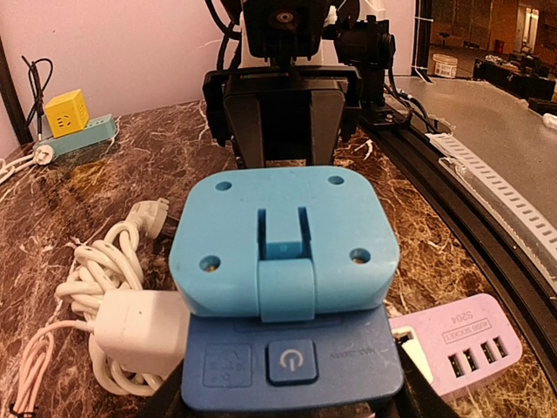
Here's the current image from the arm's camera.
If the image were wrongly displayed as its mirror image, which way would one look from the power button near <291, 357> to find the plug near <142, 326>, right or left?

Right.

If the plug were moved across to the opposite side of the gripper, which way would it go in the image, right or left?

Right.

